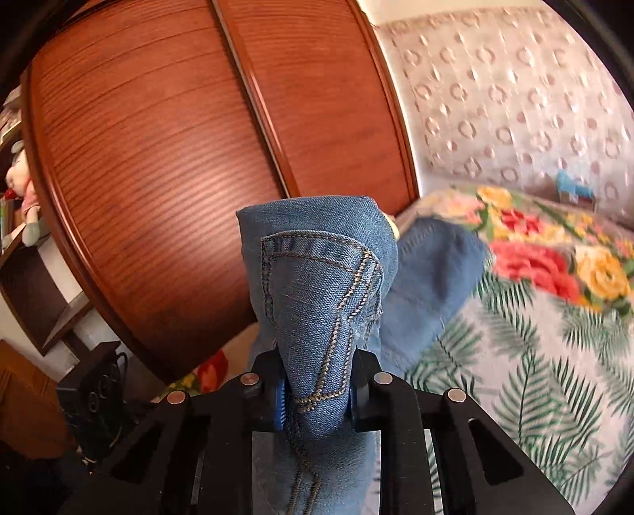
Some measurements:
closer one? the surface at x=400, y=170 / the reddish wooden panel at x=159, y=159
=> Looks like the reddish wooden panel at x=159, y=159.
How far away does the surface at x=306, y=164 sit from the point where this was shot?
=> About 73.7 centimetres.
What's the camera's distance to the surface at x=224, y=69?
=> Estimated at 50.5 centimetres.
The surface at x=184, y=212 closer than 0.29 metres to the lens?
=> no
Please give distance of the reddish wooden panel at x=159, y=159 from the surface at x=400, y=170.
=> Around 99.0 centimetres.
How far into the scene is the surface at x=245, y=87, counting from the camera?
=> Somewhere near 56.2 centimetres.
